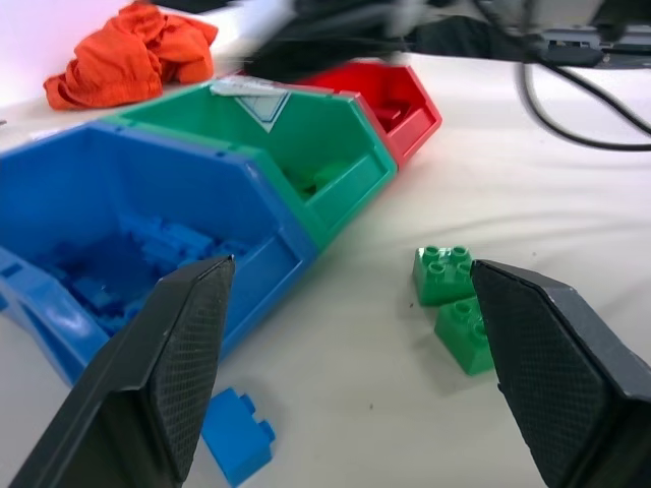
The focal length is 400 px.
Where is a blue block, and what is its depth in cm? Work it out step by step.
Pixel: (238, 441)
Edges: (210, 450), (259, 421)
Size in pixels = √((259 − 210)² + (450 − 421)²) = 57 px
True size ≈ 2.1 cm
Distance from the camera = focal length × true size ÷ size in pixels = 400 × 2.1 ÷ 57 = 14.7 cm
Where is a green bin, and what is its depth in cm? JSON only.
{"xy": [310, 165], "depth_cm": 33.2}
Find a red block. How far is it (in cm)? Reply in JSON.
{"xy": [401, 111], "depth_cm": 37.8}
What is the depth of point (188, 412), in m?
0.070
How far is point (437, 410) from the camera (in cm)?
18.0
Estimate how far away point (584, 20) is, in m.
0.227
